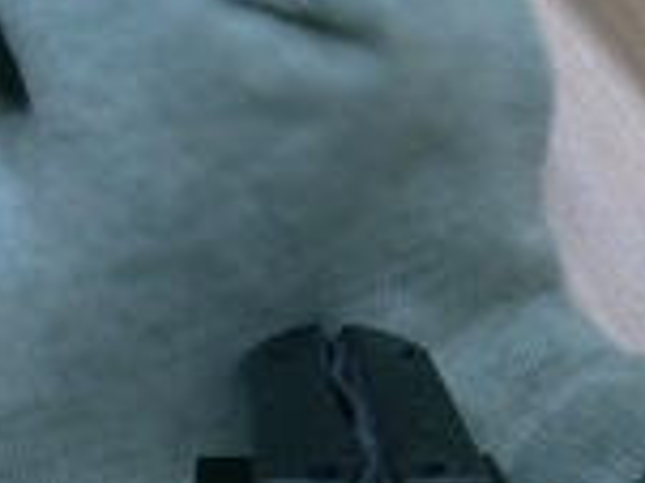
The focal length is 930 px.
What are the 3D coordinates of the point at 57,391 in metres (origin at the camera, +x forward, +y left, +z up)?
(0.085, 0.025, -0.014)

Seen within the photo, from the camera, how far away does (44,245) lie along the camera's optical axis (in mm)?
82

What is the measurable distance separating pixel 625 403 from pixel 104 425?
51 millimetres

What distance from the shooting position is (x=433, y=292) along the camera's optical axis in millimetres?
94

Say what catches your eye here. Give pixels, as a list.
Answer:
- sock (249, 194)

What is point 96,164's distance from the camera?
0.080m

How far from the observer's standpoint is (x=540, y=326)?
0.322 ft

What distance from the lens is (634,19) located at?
14.2 cm

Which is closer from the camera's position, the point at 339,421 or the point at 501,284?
the point at 339,421

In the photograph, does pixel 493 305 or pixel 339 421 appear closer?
pixel 339 421

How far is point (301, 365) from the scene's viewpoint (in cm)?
8.5

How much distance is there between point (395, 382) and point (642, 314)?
51 mm

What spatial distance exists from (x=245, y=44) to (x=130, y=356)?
0.099ft

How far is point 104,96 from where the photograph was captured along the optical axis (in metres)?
0.080

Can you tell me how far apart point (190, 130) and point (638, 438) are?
5.1 cm

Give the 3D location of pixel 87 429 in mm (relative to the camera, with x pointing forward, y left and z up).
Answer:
(88, 23, -18)

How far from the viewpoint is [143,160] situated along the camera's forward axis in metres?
0.081
